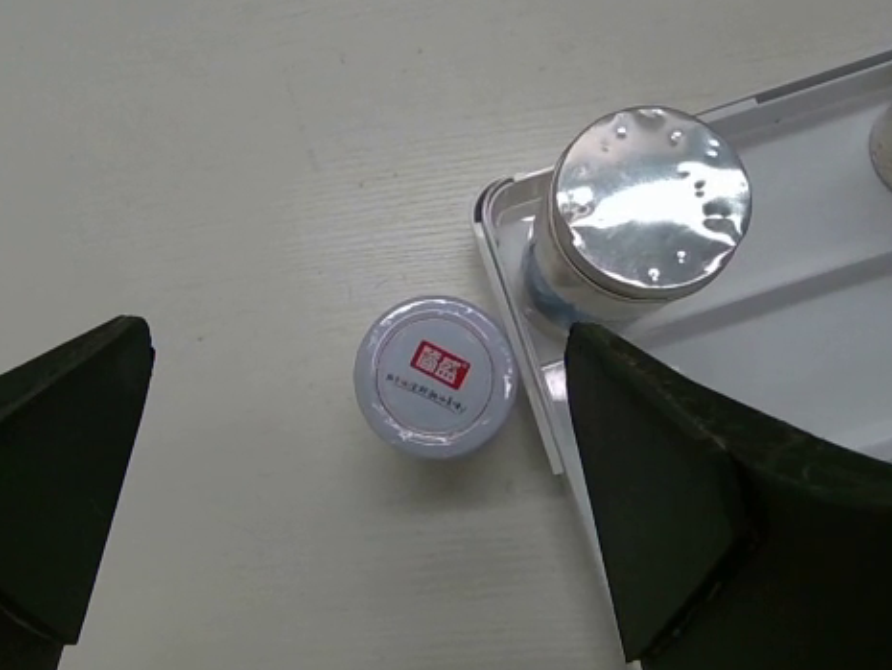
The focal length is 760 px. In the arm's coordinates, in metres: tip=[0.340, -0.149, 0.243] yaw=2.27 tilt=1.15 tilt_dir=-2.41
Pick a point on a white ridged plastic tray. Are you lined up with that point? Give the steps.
White ridged plastic tray: pixel (852, 317)
Spot straight below the gripper: (403, 392)
Error right in the image ≈ 0.206 m
Error up in the image ≈ 0.038 m
Image right, in the arm's axes = (cos(yaw), sin(yaw)) = (cos(2.27), sin(2.27)) = (-0.644, 0.765)
Image up, in the arm's axes = (-sin(yaw), cos(yaw)) = (-0.765, -0.644)
Move = error right · image right + error up · image up = 0.206 · (-0.644, 0.765) + 0.038 · (-0.765, -0.644) = (-0.162, 0.133) m
Goal = tip + move = (0.340, -0.149) + (-0.162, 0.133) = (0.178, -0.016) m
Distance to move = √((-0.162)² + 0.133²) = 0.210 m
Lined up (within 0.02 m)? 0.210 ≥ 0.02, so no
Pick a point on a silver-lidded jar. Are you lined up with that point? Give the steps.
Silver-lidded jar: pixel (645, 212)
Spot straight below the gripper: (403, 392)
Error right in the image ≈ 0.076 m
Error up in the image ≈ 0.046 m
Image right, in the arm's axes = (cos(yaw), sin(yaw)) = (cos(2.27), sin(2.27)) = (-0.644, 0.765)
Image up, in the arm's axes = (-sin(yaw), cos(yaw)) = (-0.765, -0.644)
Move = error right · image right + error up · image up = 0.076 · (-0.644, 0.765) + 0.046 · (-0.765, -0.644) = (-0.084, 0.029) m
Goal = tip + move = (0.340, -0.149) + (-0.084, 0.029) = (0.256, -0.120) m
Distance to move = √((-0.084)² + 0.029²) = 0.089 m
Lined up (within 0.02 m)? 0.089 ≥ 0.02, so no
